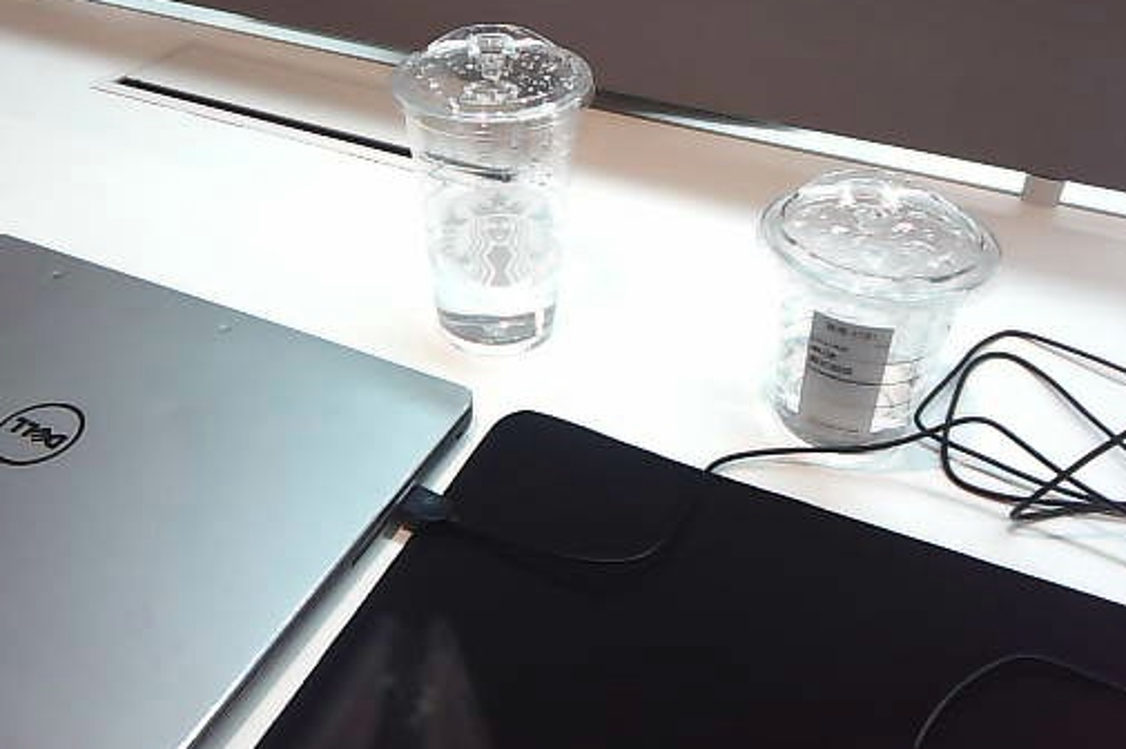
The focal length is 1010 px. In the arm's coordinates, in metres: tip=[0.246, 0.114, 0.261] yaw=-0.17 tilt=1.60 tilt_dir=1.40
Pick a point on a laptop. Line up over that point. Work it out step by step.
Laptop: pixel (125, 473)
Spot straight below the gripper: below the image
Error right in the image ~ -0.160 m
Error up in the image ~ 0.268 m
Image right, in the arm's axes = (cos(yaw), sin(yaw)) = (cos(-0.17), sin(-0.17)) = (0.986, -0.169)
Image up, in the arm's axes = (-sin(yaw), cos(yaw)) = (0.169, 0.986)
Move = error right * image right + error up * image up = -0.160 * (0.986, -0.169) + 0.268 * (0.169, 0.986) = (-0.112, 0.291) m
Goal = tip + move = (0.246, 0.114) + (-0.112, 0.291) = (0.134, 0.405) m
Distance to move = sqrt((-0.112)**2 + 0.291**2) = 0.312 m
Lined up already (within 0.02 m)? 0.312 >= 0.02, so no
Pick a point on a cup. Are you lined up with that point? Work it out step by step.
Cup: pixel (491, 94)
Spot straight below the gripper: below the image
Error right in the image ~ -0.008 m
Error up in the image ~ 0.376 m
Image right, in the arm's axes = (cos(yaw), sin(yaw)) = (cos(-0.17), sin(-0.17)) = (0.986, -0.169)
Image up, in the arm's axes = (-sin(yaw), cos(yaw)) = (0.169, 0.986)
Move = error right * image right + error up * image up = -0.008 * (0.986, -0.169) + 0.376 * (0.169, 0.986) = (0.056, 0.372) m
Goal = tip + move = (0.246, 0.114) + (0.056, 0.372) = (0.302, 0.486) m
Distance to move = sqrt(0.056**2 + 0.372**2) = 0.376 m
Lined up (within 0.02 m)? 0.376 >= 0.02, so no
